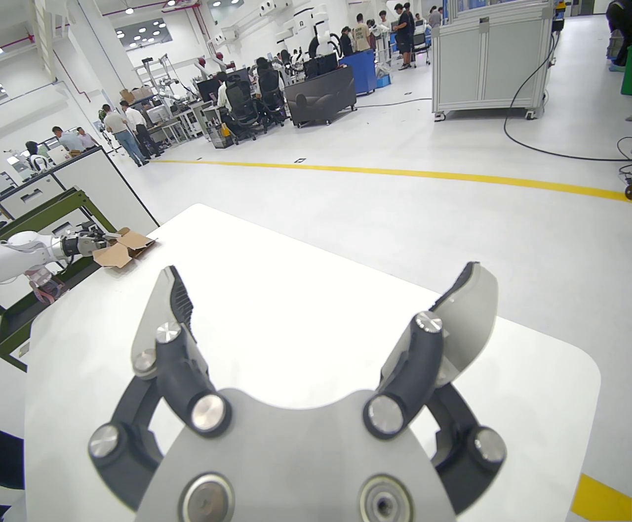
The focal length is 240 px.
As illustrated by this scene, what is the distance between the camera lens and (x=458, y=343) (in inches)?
2.92

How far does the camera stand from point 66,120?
4415 mm

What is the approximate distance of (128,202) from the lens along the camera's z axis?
145.8cm

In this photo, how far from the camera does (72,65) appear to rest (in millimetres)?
4175

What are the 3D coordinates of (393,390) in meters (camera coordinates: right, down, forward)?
(0.022, 0.039, 0.062)

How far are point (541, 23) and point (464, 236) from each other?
1.855 meters

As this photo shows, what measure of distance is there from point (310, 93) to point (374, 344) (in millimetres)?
3136

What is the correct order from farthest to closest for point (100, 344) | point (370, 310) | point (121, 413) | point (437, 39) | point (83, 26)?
point (83, 26), point (437, 39), point (100, 344), point (370, 310), point (121, 413)

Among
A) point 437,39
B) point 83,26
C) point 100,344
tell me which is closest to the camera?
point 100,344

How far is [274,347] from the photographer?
13.19 inches

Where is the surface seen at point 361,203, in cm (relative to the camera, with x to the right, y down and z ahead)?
(33.8, -31.9, 166.6)

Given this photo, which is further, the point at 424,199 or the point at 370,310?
the point at 424,199

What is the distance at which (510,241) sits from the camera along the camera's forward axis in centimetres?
109.8

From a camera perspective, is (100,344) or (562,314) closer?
(100,344)

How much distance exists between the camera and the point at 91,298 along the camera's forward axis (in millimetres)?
563

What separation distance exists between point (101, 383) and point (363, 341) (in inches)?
17.59

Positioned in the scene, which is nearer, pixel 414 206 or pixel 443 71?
pixel 414 206

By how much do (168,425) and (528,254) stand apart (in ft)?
4.599

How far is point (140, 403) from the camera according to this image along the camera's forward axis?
68mm

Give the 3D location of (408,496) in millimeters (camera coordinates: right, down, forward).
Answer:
(19, 51, 43)

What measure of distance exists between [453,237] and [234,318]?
120.9 centimetres

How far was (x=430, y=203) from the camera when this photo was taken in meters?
1.480

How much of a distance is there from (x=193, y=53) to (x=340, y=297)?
8.014 meters
